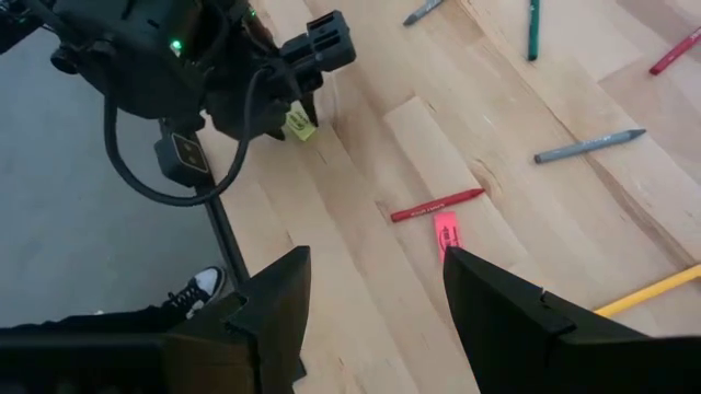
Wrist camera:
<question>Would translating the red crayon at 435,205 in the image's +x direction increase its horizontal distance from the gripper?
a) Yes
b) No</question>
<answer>a</answer>
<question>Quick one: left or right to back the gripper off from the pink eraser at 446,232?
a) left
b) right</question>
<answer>a</answer>
